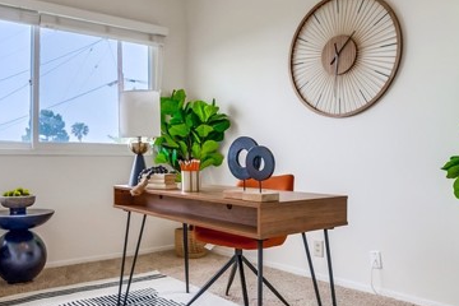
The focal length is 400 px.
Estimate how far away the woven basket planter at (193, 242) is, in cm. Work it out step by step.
Opposite edges: (173, 250), (208, 250)
Physical span ≈ 32.7 cm
Span in the image = 208 - 173 = 35 px
Distance from the camera = focal length · physical span / span in the image = 400 · 32.7 / 35 = 373.7 cm
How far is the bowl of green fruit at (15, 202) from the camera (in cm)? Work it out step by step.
Opposite edges: (0, 199), (35, 199)
Physical span ≈ 25.6 cm
Span in the image = 35 - 0 = 35 px
Distance from the camera = focal length · physical span / span in the image = 400 · 25.6 / 35 = 292.6 cm
